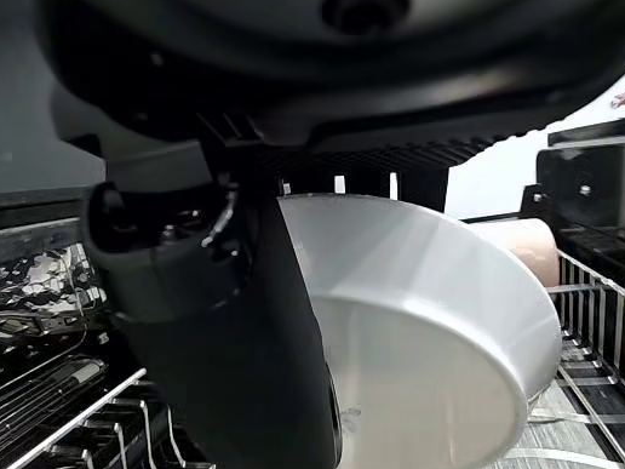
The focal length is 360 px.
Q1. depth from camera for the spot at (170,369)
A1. 65 millimeters

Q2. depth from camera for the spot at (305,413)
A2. 78 millimeters

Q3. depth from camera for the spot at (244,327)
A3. 63 millimeters

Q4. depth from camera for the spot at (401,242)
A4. 114 millimeters

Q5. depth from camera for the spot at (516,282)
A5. 121 millimeters

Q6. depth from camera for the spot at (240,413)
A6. 72 millimeters

